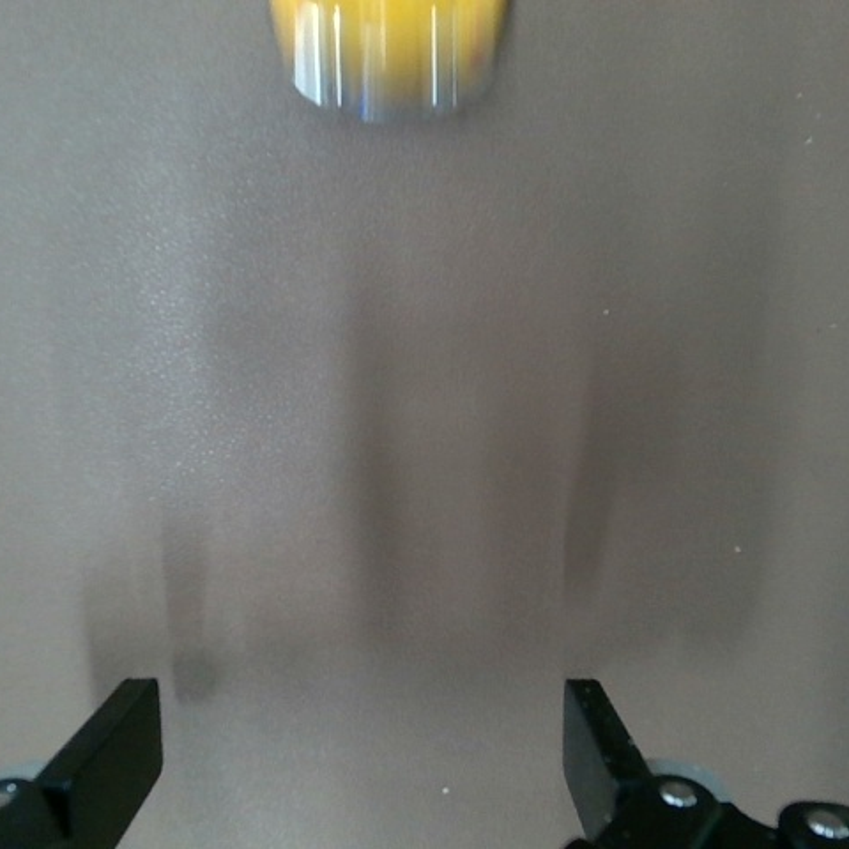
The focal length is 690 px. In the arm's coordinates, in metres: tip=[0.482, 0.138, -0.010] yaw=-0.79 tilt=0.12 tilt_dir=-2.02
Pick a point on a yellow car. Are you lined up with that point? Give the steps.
Yellow car: pixel (375, 61)
Spot straight below the gripper: (363, 691)
Offset right in the image ≈ 0.006 m
Offset up in the image ≈ 0.140 m
Image right, in the arm's axes = (cos(yaw), sin(yaw)) = (cos(-0.79), sin(-0.79)) = (0.704, -0.710)
Image up, in the arm's axes = (-sin(yaw), cos(yaw)) = (0.710, 0.704)
Move = offset right × image right + offset up × image up = 0.006 × (0.704, -0.710) + 0.140 × (0.710, 0.704) = (0.104, 0.094) m
Goal = tip + move = (0.482, 0.138) + (0.104, 0.094) = (0.586, 0.232) m
Distance to move = √(0.104² + 0.094²) = 0.140 m
Lined up (within 0.02 m)? 0.140 ≥ 0.02, so no
